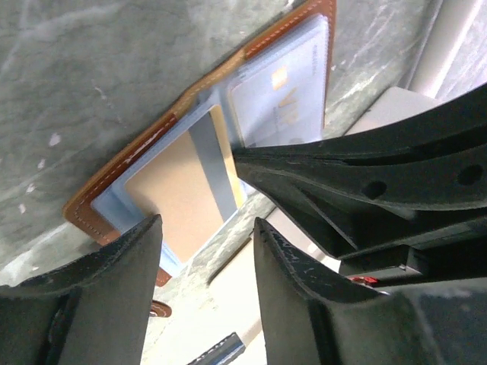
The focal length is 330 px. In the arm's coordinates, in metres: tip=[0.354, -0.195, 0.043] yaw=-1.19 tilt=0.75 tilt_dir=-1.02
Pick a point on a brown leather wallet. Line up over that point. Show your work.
Brown leather wallet: pixel (79, 213)
Where the gripper would land: (179, 198)
Error right in the image ~ -0.044 m
Error up in the image ~ 0.014 m (as if seen from straight overhead; perspective puts the point's pixel below the landing spot)
Image right, in the arm's axes = (cos(yaw), sin(yaw)) = (cos(-1.19), sin(-1.19)) = (0.372, -0.928)
Image up, in the arm's axes = (-sin(yaw), cos(yaw)) = (0.928, 0.372)
Move = error right * image right + error up * image up = -0.044 * (0.372, -0.928) + 0.014 * (0.928, 0.372) = (-0.003, 0.046) m
Target = tip + move = (0.354, -0.195) + (-0.003, 0.046) = (0.351, -0.149) m
Distance to move = sqrt((-0.003)**2 + 0.046**2) = 0.046 m
Lined up before the move (within 0.02 m)? 0.046 >= 0.02, so no
